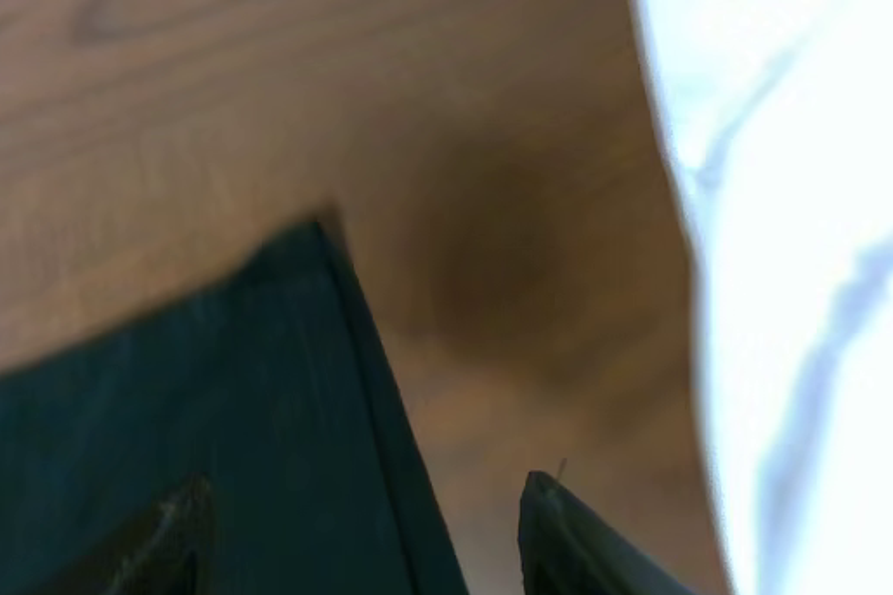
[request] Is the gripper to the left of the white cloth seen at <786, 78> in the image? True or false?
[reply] true
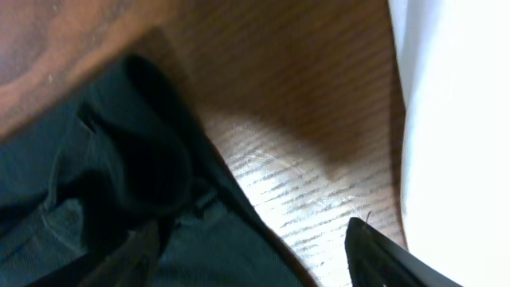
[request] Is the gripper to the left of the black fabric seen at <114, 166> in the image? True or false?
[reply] false
